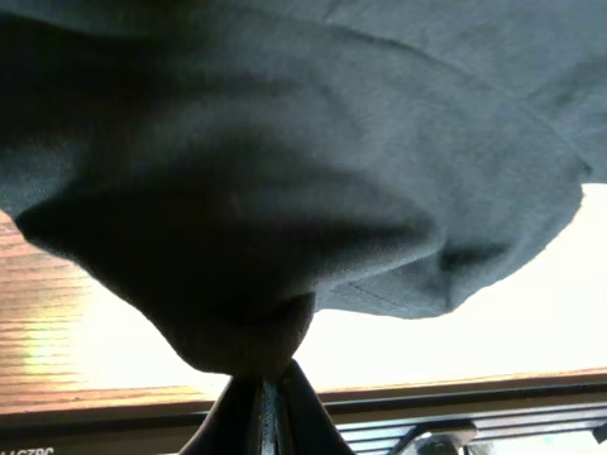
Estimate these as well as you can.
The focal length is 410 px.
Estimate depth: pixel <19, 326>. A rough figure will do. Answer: roughly 16cm
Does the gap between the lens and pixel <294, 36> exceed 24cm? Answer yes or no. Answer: no
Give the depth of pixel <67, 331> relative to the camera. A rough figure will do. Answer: roughly 17cm
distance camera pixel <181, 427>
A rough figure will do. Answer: roughly 22cm
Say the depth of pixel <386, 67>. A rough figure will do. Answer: roughly 11cm
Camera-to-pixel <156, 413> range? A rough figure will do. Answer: roughly 23cm
